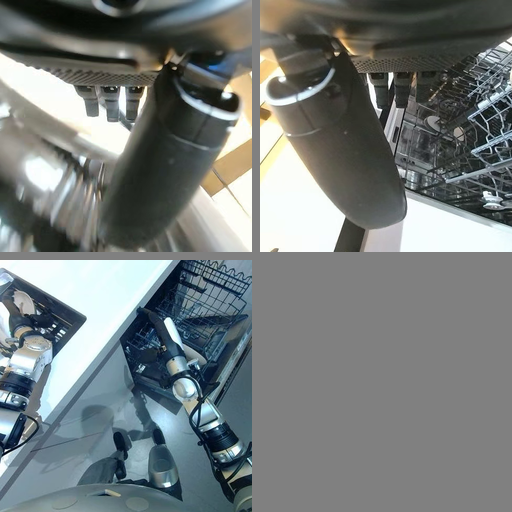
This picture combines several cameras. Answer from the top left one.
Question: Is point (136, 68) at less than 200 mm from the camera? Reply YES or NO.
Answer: YES.

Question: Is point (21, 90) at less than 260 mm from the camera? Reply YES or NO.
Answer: YES.

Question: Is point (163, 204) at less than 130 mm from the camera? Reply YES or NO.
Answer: YES.

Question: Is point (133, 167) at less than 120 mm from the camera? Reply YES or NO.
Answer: YES.

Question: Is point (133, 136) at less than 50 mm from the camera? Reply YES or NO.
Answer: NO.

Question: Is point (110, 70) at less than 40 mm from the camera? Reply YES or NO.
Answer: NO.

